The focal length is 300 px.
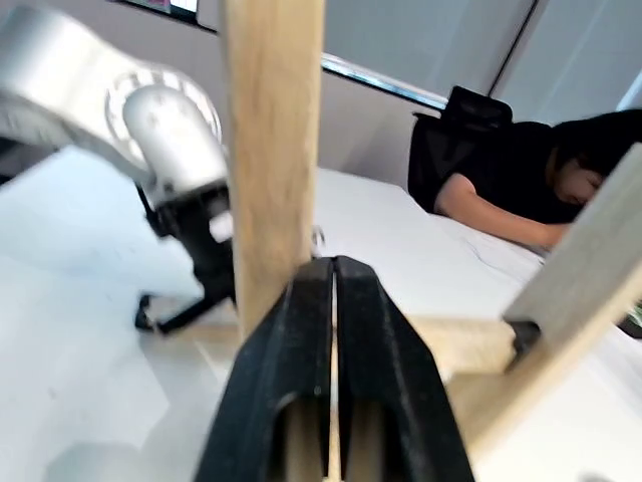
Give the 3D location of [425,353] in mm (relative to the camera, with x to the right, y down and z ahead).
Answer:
(21, 20, 63)

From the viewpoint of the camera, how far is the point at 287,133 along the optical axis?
0.289ft

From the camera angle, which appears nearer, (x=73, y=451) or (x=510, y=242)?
(x=73, y=451)

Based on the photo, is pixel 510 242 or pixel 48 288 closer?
pixel 48 288

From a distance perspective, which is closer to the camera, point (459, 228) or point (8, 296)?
point (8, 296)

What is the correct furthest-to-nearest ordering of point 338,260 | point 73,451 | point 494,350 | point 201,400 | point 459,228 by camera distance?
point 459,228
point 201,400
point 73,451
point 494,350
point 338,260

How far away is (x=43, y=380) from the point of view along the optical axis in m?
0.190

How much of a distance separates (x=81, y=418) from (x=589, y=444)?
16.54 inches

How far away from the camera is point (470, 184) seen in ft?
2.621

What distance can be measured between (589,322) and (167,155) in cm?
22.2

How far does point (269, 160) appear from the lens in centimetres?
8.9

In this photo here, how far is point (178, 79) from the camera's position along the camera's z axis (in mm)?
186

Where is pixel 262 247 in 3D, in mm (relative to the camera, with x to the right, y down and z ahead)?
(-20, -3, 96)

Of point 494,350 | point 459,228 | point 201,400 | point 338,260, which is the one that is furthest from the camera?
point 459,228

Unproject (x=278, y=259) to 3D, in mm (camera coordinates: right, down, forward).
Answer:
(-15, 1, 97)

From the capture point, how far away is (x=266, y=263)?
0.097 m

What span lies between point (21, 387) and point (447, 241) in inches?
25.06

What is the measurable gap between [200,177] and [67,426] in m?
0.164

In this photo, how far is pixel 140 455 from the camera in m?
0.175

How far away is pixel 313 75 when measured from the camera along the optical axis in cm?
8.6

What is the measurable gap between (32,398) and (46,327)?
57mm

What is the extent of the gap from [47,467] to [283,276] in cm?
17.8

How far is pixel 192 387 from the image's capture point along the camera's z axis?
217 millimetres
